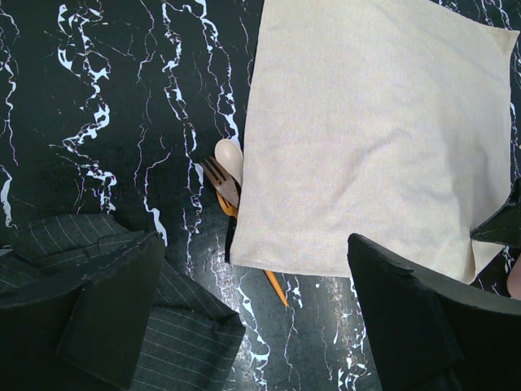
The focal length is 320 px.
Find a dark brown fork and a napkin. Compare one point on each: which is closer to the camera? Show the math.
Dark brown fork: at (221, 179), depth ~ 37.8 cm
Napkin: at (377, 133), depth ~ 47.9 cm
Comparison: 37.8 < 47.9
Closer: dark brown fork
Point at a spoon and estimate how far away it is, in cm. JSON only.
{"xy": [229, 154], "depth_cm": 38.9}
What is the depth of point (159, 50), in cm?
39.0
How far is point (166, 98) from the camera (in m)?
0.385
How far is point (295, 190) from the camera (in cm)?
42.4
